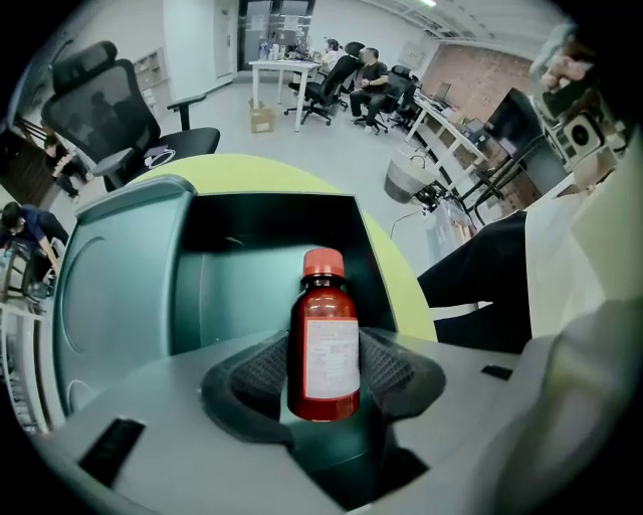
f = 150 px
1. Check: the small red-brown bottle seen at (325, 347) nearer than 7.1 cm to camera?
no
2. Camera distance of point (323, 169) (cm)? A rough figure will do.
130
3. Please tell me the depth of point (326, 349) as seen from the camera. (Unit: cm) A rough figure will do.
10
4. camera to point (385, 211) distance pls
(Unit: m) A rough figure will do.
1.23
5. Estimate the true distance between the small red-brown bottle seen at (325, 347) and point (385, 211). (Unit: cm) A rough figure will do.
135
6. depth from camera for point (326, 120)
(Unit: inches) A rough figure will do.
69
